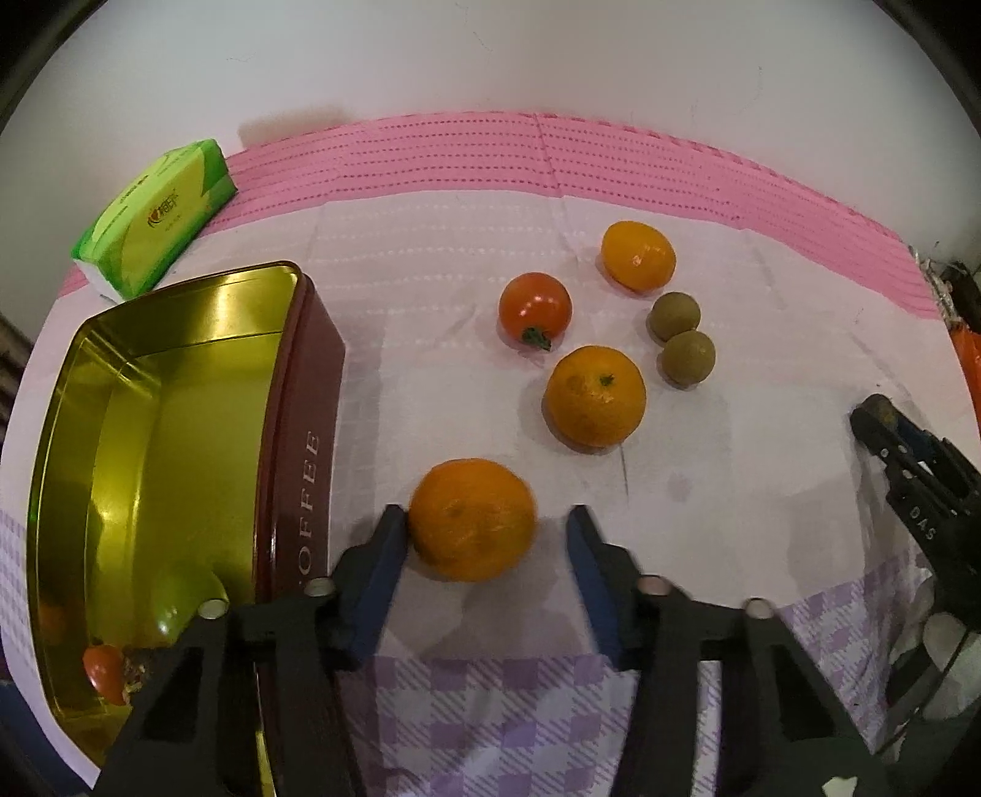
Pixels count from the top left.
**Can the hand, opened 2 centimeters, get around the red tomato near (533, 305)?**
no

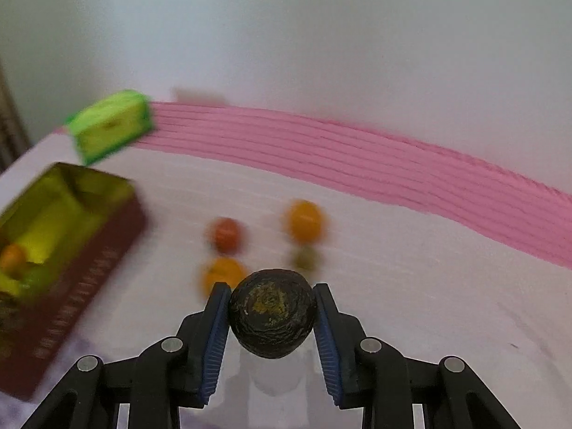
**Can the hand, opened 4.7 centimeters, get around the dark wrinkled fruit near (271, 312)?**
yes

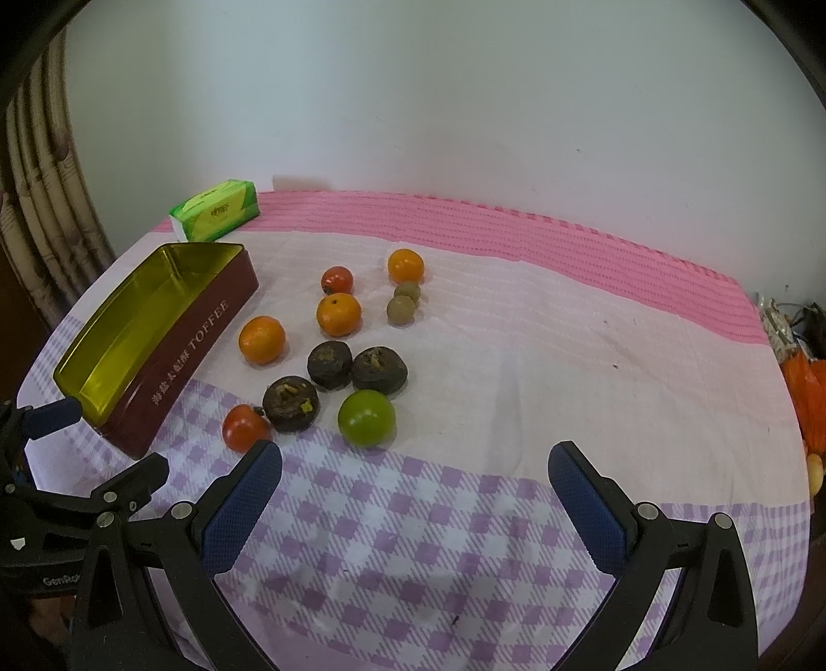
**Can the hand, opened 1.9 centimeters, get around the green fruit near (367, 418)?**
no

